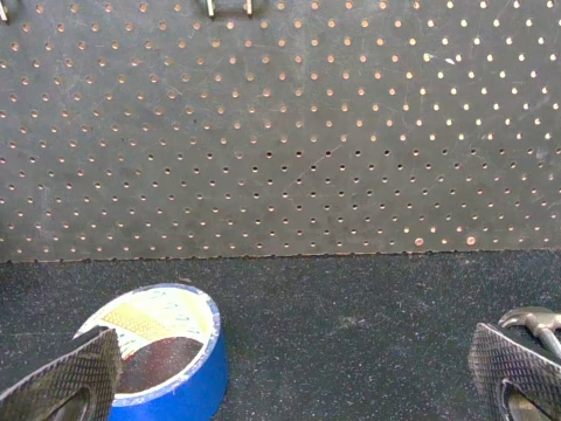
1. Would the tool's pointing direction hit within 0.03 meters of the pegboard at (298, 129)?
yes
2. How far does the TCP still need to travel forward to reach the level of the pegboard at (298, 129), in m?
around 0.247 meters
